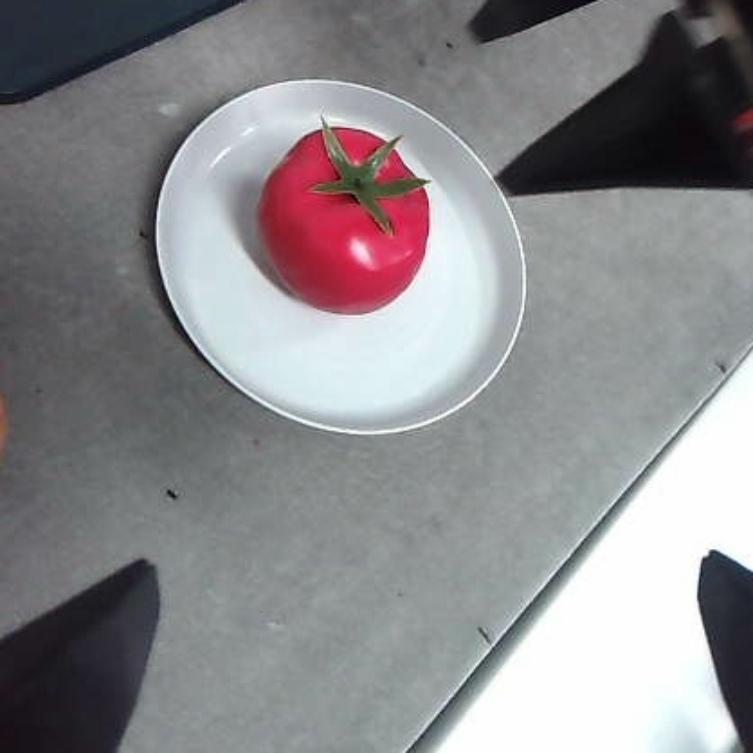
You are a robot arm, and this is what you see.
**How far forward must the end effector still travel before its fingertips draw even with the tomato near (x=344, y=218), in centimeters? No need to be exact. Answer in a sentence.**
The along-axis distance from the fingertips to the tomato near (x=344, y=218) works out to 26 cm.

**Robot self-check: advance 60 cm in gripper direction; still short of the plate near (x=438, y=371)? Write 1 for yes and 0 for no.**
0

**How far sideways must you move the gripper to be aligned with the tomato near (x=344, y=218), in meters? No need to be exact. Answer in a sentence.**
Relative to the jaws, the side-to-side position of the tomato near (x=344, y=218) is 0.04 m left.

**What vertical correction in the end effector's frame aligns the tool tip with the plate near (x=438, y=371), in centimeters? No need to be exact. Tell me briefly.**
It's 7 cm down in the gripper's frame.

